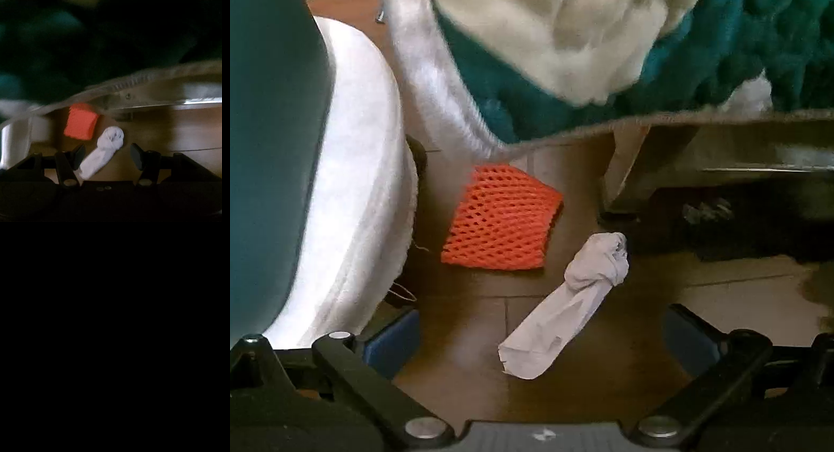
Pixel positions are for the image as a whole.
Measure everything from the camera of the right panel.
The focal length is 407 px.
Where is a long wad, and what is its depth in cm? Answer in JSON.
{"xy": [568, 302], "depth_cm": 32.8}
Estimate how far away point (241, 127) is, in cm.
12.5
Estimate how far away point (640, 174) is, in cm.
28.1
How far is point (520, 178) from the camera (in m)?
0.364
